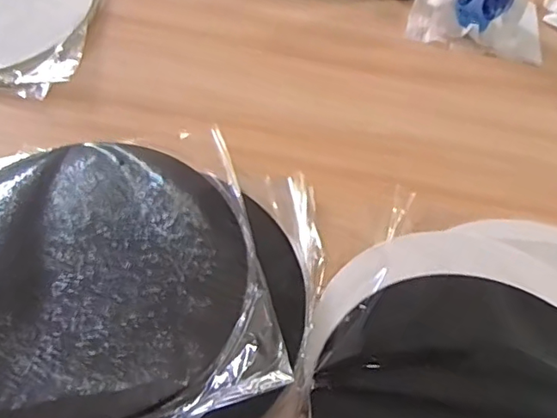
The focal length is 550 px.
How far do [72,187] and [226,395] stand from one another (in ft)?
0.851

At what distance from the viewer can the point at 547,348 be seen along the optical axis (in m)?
0.523

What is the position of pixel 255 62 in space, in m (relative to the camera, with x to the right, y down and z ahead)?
(-0.031, -0.180, 0.704)

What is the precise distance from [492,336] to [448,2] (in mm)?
475

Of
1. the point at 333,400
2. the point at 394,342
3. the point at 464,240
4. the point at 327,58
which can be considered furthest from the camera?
the point at 327,58

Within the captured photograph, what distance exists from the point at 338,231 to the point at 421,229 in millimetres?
91

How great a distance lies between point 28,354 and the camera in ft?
1.425

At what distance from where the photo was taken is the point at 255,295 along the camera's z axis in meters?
0.494

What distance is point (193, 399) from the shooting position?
43.5cm

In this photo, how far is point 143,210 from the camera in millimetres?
538

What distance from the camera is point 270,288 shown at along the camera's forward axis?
19.82 inches

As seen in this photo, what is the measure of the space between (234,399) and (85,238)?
0.209 meters

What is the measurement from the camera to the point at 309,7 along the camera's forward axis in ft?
2.568

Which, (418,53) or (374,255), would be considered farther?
(418,53)

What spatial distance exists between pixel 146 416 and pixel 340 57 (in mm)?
512

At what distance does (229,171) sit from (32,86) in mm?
263

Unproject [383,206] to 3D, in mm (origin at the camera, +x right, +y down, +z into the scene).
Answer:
(109, 0, 597)

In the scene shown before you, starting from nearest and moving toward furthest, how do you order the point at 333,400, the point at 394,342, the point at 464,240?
the point at 333,400 < the point at 394,342 < the point at 464,240

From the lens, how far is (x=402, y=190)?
2.013 ft

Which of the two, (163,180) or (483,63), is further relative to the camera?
(483,63)

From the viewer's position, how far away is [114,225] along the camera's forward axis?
0.524 metres

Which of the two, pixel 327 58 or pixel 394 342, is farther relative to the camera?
pixel 327 58

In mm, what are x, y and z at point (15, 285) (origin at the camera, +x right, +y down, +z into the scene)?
(-232, 68, 467)
